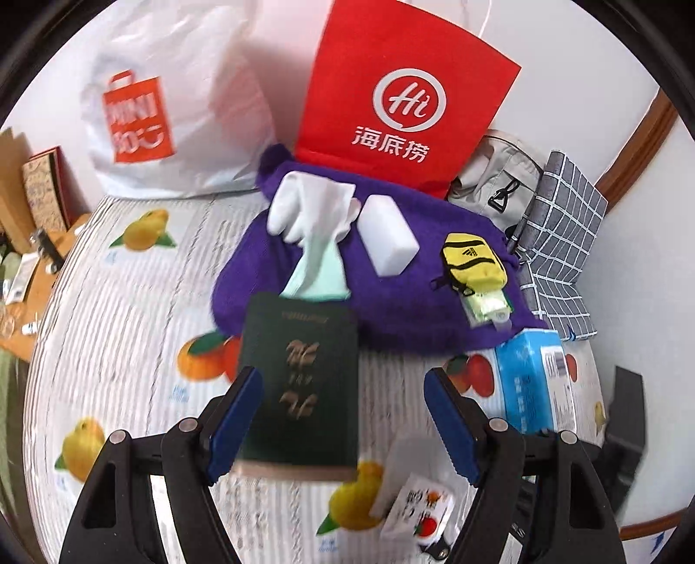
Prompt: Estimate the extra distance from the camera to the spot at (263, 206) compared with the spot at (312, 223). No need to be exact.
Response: 3in

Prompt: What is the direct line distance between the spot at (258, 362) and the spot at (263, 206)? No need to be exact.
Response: 8in

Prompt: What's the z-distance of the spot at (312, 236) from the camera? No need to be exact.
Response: 9in

